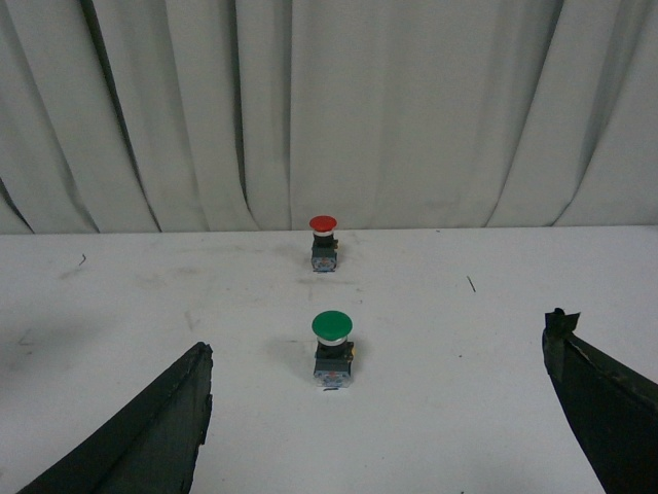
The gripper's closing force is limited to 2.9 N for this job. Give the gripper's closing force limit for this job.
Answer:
2.9 N
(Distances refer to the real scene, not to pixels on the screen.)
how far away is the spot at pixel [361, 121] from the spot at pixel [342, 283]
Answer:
23.1 centimetres
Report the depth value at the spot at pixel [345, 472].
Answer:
34.1 centimetres
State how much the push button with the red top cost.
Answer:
Can't tell from the photo
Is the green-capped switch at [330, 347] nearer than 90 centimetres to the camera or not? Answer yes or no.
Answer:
Yes
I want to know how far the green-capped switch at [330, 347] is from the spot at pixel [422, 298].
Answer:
19.8 centimetres
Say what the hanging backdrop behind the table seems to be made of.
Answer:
Pale grey fabric
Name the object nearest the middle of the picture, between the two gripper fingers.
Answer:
A green push-button switch
